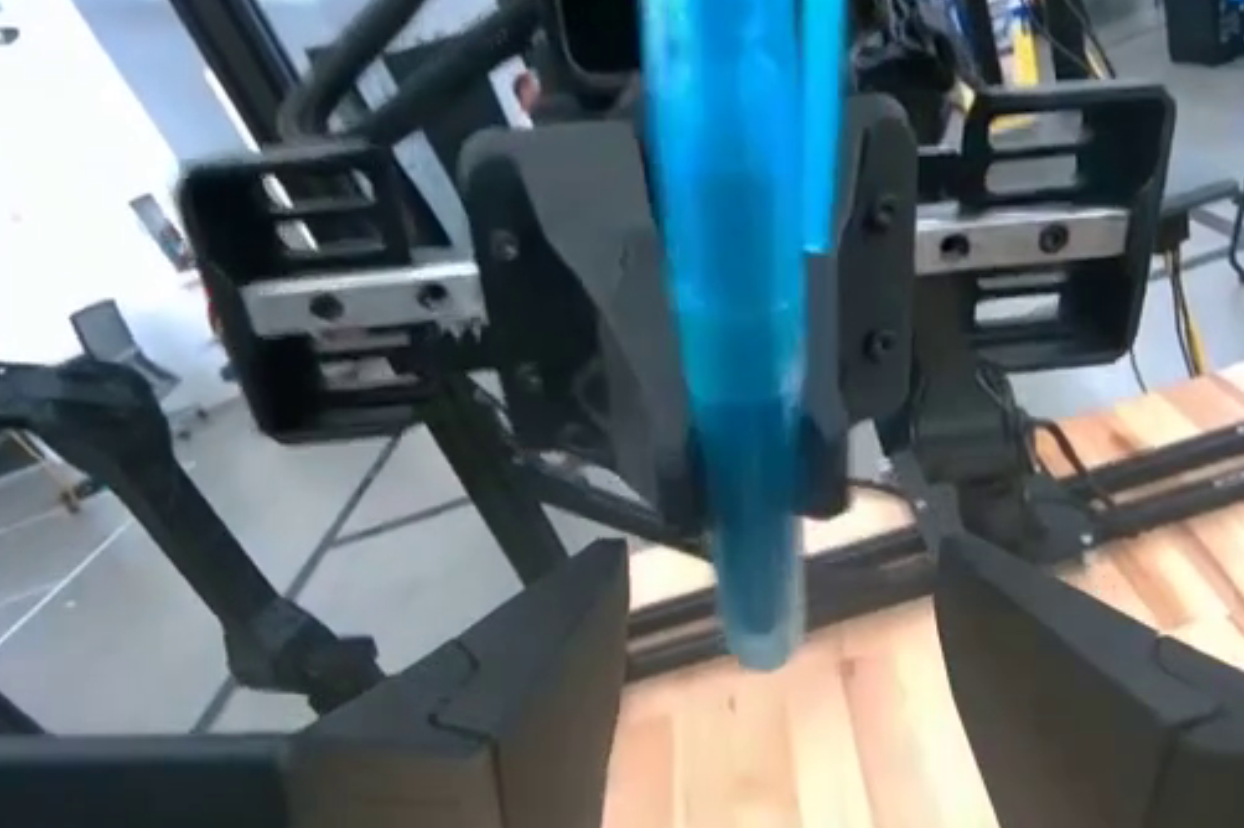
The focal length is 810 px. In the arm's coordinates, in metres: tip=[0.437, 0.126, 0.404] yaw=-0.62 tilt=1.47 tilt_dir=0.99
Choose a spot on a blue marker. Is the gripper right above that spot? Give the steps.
Blue marker: pixel (737, 328)
Spot straight below the gripper: (789, 569)
Offset right in the image ≈ 0.007 m (as if seen from straight overhead; perspective puts the point's pixel left of the landing spot)
Offset up in the image ≈ -0.021 m (as if seen from straight overhead; perspective puts the point's pixel above the landing spot)
Image right, in the arm's axes = (cos(yaw), sin(yaw)) = (cos(-0.62), sin(-0.62)) = (0.814, -0.581)
Image up, in the arm's axes = (-sin(yaw), cos(yaw)) = (0.581, 0.814)
Move = offset right × image right + offset up × image up = 0.007 × (0.814, -0.581) + (-0.021) × (0.581, 0.814) = (-0.007, -0.021) m
Goal = tip + move = (0.437, 0.126) + (-0.007, -0.021) = (0.430, 0.105) m
Distance to move = √((-0.007)² + (-0.021)²) = 0.022 m
Lined up (within 0.02 m)? 0.022 ≥ 0.02, so no
